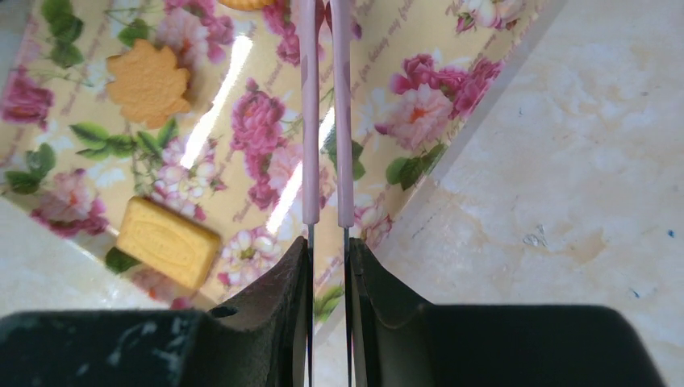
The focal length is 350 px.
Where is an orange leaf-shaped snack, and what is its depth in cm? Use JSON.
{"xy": [148, 88], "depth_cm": 17.2}
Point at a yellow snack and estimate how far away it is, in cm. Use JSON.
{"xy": [162, 238], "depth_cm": 19.5}
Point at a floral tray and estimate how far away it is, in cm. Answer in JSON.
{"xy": [212, 164], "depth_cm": 19.0}
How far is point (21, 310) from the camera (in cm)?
23.5
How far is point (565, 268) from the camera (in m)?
0.18
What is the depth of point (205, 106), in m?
0.18
